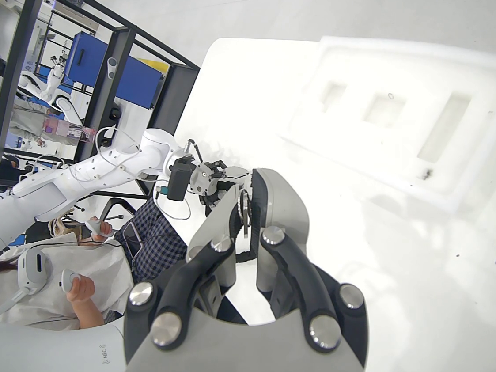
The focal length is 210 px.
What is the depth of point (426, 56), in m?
0.28
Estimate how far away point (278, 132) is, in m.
0.42
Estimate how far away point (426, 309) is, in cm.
27.2
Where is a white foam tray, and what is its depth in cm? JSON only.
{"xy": [416, 117], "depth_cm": 28.8}
